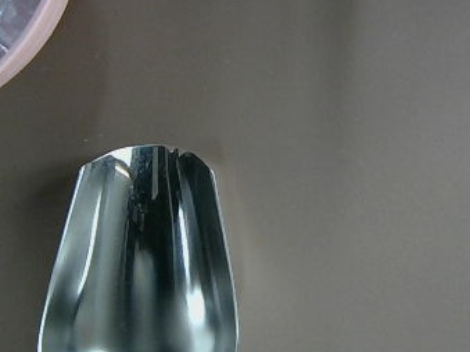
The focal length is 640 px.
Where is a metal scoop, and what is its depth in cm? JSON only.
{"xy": [137, 342], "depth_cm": 32.3}
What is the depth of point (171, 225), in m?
0.333
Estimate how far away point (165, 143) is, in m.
0.353
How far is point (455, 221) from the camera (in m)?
0.361
